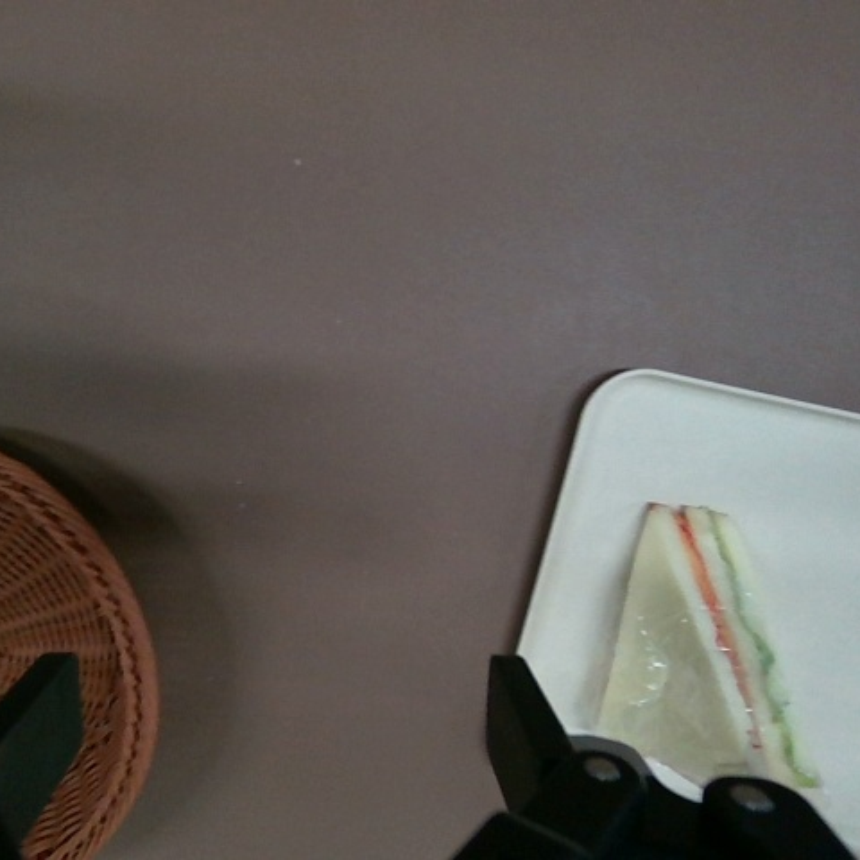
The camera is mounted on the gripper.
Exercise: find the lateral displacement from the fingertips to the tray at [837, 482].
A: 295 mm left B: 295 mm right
B
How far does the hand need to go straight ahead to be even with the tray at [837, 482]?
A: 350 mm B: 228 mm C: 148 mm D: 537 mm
B
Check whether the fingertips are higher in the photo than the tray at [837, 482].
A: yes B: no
B
